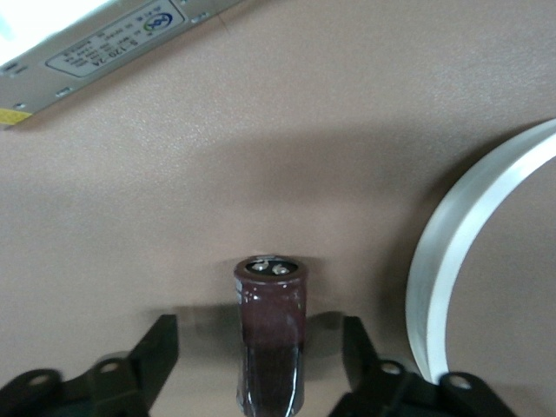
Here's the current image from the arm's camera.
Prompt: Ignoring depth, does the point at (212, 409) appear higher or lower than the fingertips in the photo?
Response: In the photo, the point at (212, 409) appears lower than the fingertips.

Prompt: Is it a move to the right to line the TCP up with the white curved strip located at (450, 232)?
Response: yes

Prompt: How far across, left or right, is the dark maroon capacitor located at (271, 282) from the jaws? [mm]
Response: 7 millimeters to the right, more or less.

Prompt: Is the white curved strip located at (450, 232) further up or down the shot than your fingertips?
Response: The white curved strip located at (450, 232) is further up in the shot.

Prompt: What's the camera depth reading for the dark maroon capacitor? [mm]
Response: It's 126 millimeters away.

